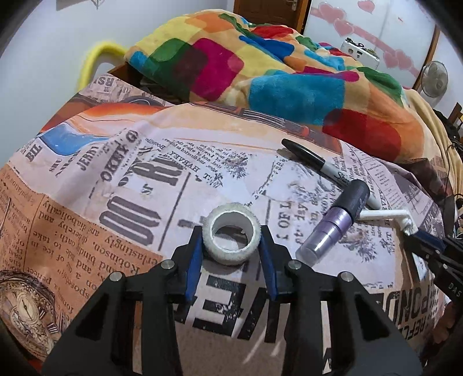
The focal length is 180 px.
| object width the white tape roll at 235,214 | 3.7 centimetres |
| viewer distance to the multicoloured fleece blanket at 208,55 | 32.2 centimetres |
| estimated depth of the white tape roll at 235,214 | 11.5 centimetres |
